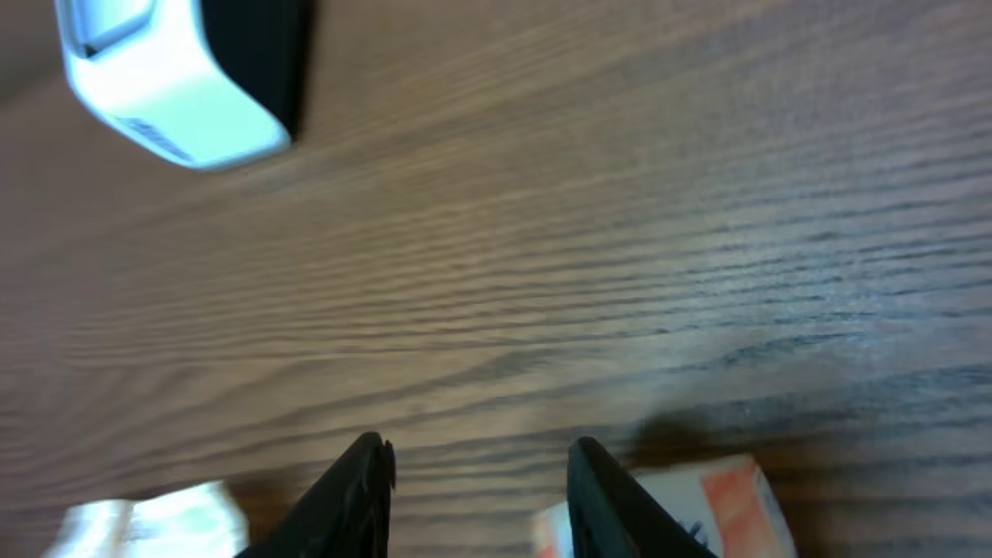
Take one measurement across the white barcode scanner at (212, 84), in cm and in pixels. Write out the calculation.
Actual size ≈ 10.1 cm
Opposite edges: (70, 84), (299, 84)
Apparent size = 299 − 70 = 229 px
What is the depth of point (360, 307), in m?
0.20
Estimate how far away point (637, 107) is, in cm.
16.2
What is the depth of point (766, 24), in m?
0.15
